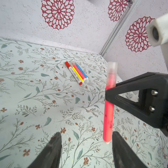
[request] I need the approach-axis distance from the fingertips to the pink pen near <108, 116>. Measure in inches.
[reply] 2.2 inches
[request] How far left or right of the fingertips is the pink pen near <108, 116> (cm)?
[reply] 3.5 centimeters right
